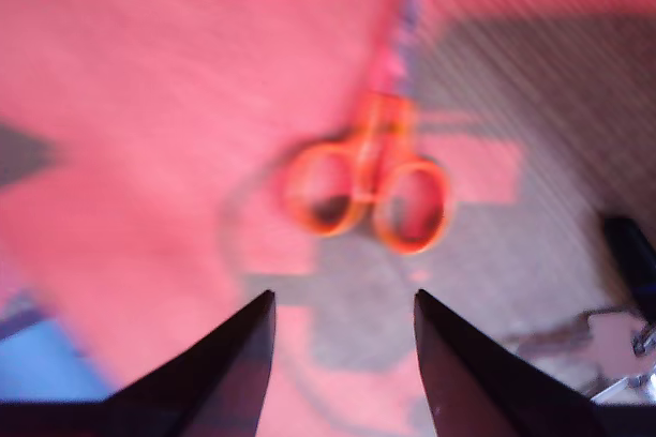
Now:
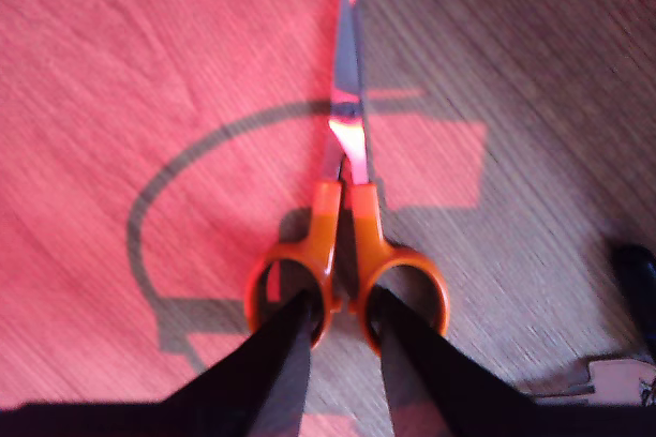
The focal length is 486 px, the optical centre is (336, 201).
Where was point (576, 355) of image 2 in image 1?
[577, 309]
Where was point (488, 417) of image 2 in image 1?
on the gripper
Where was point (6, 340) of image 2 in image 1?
[109, 299]
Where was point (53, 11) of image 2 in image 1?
[168, 36]
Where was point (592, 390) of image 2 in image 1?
[591, 339]
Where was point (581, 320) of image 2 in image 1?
[581, 280]
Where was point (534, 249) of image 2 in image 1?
[541, 221]
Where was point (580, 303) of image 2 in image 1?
[579, 266]
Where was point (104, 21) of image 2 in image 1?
[207, 44]
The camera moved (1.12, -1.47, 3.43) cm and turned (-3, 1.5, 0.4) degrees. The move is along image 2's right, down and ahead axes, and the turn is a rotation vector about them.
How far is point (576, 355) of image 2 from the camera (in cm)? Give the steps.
Match in image 1: (577, 309)
Lens distortion: small
Corrected for the turn = (577, 309) rotated by (3, -1.5, -0.4) degrees = (560, 280)
Shift in y = 280 - 355 = -75 px
Pixels from centre = 280 - 201 = 79 px
Depth = (focal length * move down - pixels from centre * move ahead) / shift = (486 * (-1.47) - 79 * 3.43) / (-75) = (-714.42 - 270.97) / (-75) = -985.39 / (-75) = 13.1 cm
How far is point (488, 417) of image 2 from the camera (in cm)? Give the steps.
Match in image 1: it moves with the camera, so can't triangulate
Depth by eye ≈ 6.2 cm
